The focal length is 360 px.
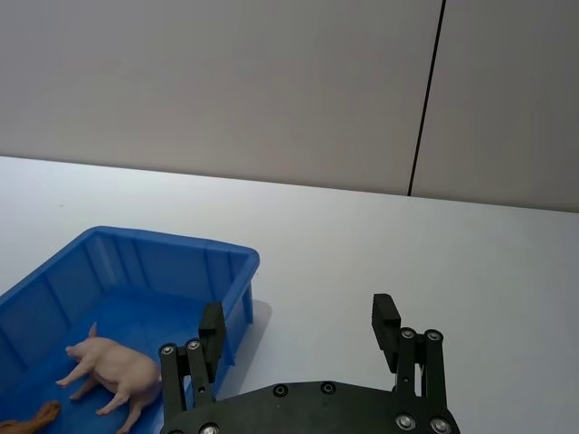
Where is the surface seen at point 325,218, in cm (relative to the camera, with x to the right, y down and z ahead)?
(5.0, 0.1, 47.9)

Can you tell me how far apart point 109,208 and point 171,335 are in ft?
0.890

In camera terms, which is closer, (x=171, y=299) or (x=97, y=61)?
(x=171, y=299)

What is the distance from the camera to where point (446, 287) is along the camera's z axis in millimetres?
372

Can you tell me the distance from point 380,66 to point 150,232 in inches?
13.62

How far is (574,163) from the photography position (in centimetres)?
45.5

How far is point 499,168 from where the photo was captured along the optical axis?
1.585ft

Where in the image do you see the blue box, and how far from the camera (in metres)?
(153, 263), 0.341 metres

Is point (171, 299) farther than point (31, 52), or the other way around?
point (31, 52)

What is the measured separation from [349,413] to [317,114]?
45.1cm

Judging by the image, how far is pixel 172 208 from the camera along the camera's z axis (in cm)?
50.7

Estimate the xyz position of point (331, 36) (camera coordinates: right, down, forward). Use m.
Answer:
(0.056, -0.231, 0.451)

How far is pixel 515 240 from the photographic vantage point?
0.432 meters

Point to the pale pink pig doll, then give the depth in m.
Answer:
(114,369), 0.261 m

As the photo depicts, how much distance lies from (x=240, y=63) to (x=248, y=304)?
1.121 feet

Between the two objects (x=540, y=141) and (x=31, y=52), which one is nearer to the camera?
(x=540, y=141)

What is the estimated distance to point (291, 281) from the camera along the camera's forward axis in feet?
1.250

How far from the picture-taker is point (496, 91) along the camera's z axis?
43.7 cm

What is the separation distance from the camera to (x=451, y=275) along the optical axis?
1.265 feet
